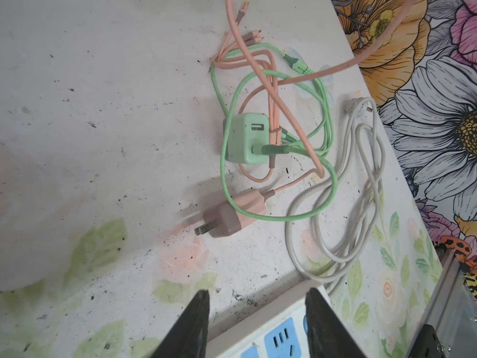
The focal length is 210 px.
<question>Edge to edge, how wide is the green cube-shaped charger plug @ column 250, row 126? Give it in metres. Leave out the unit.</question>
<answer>0.039</answer>
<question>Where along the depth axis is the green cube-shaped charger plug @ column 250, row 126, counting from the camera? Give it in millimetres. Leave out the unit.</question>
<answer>196</answer>
